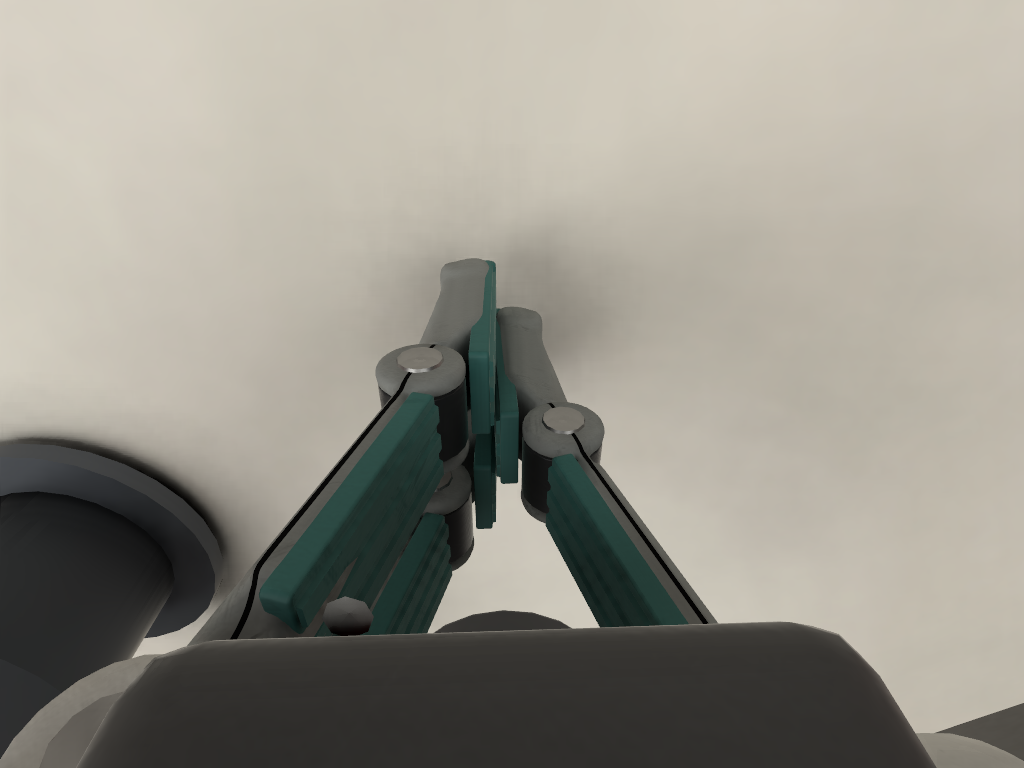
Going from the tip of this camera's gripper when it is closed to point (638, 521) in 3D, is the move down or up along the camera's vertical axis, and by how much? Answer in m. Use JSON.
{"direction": "down", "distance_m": 0.025}

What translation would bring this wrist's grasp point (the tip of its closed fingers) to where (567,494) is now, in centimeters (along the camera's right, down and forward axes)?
(1.3, 2.2, -4.7)

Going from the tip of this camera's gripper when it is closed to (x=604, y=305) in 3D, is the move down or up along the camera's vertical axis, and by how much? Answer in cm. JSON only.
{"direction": "up", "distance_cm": 2.0}

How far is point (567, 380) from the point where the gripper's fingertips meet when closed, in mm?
50

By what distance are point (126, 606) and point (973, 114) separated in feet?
0.943

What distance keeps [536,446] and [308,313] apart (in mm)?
101

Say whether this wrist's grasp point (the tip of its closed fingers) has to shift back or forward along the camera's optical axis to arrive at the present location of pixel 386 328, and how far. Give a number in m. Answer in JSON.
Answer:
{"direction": "forward", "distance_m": 0.034}

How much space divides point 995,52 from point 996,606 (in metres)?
0.239

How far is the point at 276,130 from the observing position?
136 mm

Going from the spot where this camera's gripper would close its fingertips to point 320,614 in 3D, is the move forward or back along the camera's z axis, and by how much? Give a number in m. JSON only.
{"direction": "back", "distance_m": 0.074}

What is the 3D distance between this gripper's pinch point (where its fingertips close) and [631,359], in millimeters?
59

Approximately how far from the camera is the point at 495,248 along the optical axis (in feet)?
0.503

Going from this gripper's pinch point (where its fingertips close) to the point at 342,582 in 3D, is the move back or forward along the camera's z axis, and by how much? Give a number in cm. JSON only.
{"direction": "back", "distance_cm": 7.1}

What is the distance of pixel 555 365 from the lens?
0.174 metres

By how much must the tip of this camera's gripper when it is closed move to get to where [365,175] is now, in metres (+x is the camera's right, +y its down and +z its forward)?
(-0.034, -0.051, 0.010)

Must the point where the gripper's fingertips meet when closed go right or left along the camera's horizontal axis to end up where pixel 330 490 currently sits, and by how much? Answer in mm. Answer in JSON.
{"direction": "left", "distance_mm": 17}

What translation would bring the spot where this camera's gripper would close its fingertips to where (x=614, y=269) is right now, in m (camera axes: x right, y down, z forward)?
(0.034, -0.029, 0.025)

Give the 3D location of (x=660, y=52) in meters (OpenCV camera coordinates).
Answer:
(0.035, -0.079, 0.129)

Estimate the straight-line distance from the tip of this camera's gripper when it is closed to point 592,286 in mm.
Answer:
47

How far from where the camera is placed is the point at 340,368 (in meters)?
0.174
